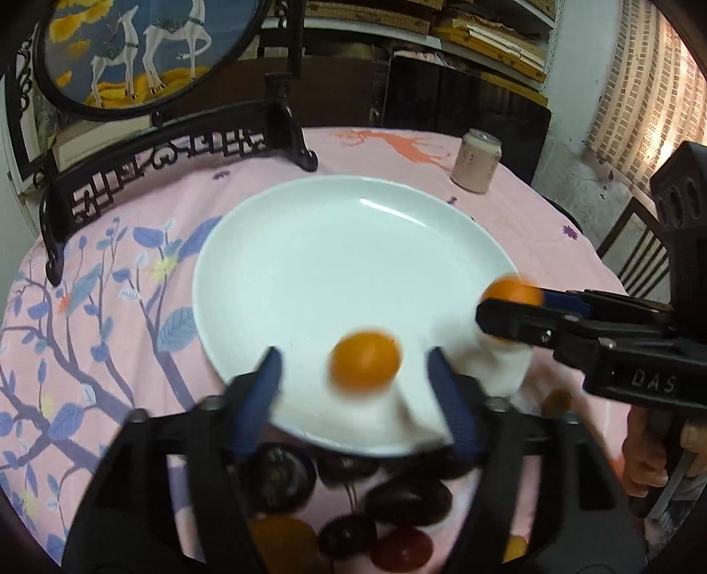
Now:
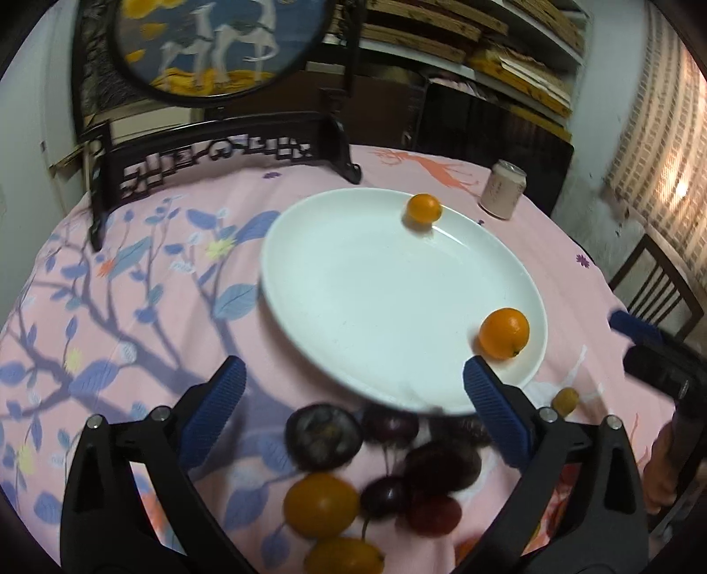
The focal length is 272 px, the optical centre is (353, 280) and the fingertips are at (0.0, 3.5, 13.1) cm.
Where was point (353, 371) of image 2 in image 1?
[301, 401]
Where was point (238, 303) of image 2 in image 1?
[181, 330]
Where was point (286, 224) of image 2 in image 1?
[223, 233]
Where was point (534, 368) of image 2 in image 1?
[521, 364]
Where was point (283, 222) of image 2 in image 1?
[220, 232]
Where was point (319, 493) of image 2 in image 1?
[276, 534]
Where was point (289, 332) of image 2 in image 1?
[222, 364]
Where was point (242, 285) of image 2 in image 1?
[184, 309]
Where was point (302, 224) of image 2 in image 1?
[244, 229]
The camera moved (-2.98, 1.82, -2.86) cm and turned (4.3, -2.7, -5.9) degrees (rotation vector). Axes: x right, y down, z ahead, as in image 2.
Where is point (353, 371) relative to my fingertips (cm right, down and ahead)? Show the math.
Same point in image 1: (301, 401)
Lens distortion: too large to triangulate
Depth by eye ≈ 16.1 cm
Right of the camera ≈ 0.0 cm
Down from the camera ≈ 5.6 cm
Offset = (right, down, depth) − fingertips = (0.0, 5.6, 16.1) − (0.0, 3.5, 13.1) = (0.0, 2.1, 3.0) cm
Would the fingertips close on that exact spot? no
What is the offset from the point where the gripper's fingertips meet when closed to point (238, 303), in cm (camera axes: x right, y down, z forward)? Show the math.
Same point in image 1: (181, 330)
Lens distortion: too large to triangulate
Depth by eye ≈ 19.4 cm
Right of the camera ≈ -8.8 cm
Down from the camera ≈ 1.7 cm
Offset = (right, down, depth) − fingertips = (-8.8, 1.7, 19.4) − (0.0, 3.5, 13.1) = (-8.8, -1.8, 6.3) cm
Would the fingertips close on that exact spot? no
